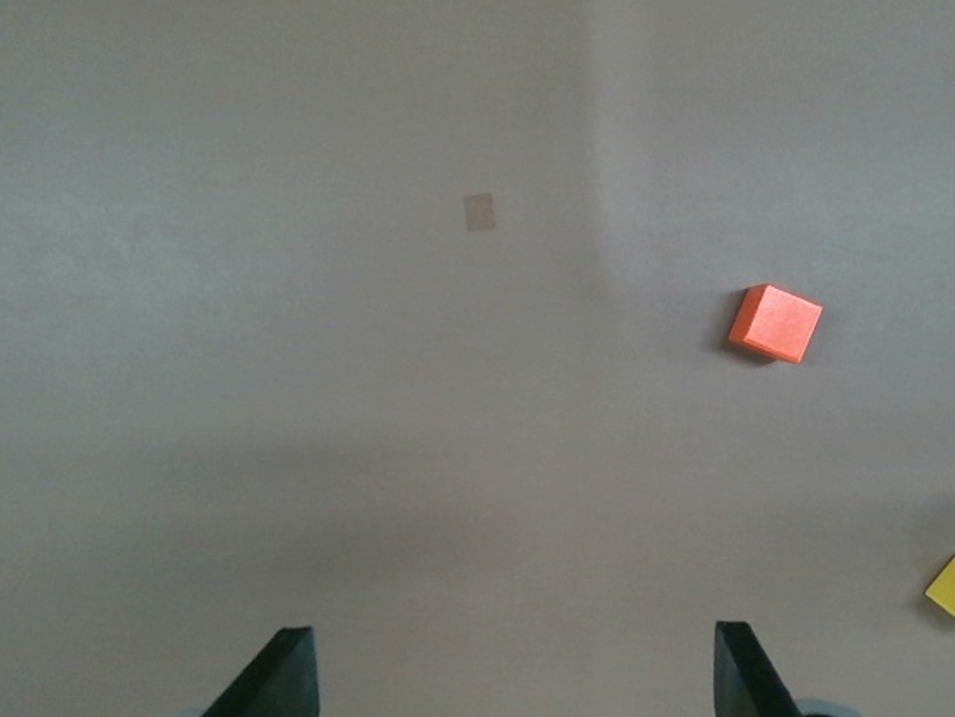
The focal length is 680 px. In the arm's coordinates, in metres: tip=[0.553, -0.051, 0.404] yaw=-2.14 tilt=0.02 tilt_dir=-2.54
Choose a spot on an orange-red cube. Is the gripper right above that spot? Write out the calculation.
Orange-red cube: at (774, 322)
Spot straight below the gripper: (540, 408)
Error right in the picture ≈ 0.186 m
Error up in the picture ≈ 0.070 m
Picture right, in the arm's axes = (cos(yaw), sin(yaw)) = (cos(-2.14), sin(-2.14)) = (-0.539, -0.842)
Picture up, in the arm's axes = (-sin(yaw), cos(yaw)) = (0.842, -0.539)
Move = error right · picture right + error up · picture up = 0.186 · (-0.539, -0.842) + 0.070 · (0.842, -0.539) = (-0.041, -0.194) m
Target = tip + move = (0.553, -0.051) + (-0.041, -0.194) = (0.512, -0.245) m
Distance to move = √((-0.041)² + (-0.194)²) = 0.198 m
Lined up (within 0.02 m)? 0.198 ≥ 0.02, so no
